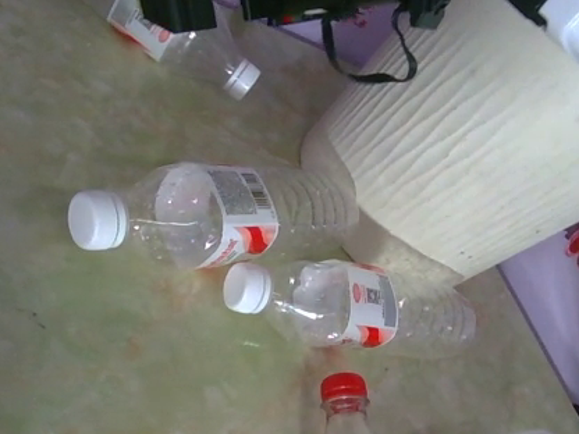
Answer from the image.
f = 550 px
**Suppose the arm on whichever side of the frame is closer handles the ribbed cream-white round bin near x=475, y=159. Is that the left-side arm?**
no

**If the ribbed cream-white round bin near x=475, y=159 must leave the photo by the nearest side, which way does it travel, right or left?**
right

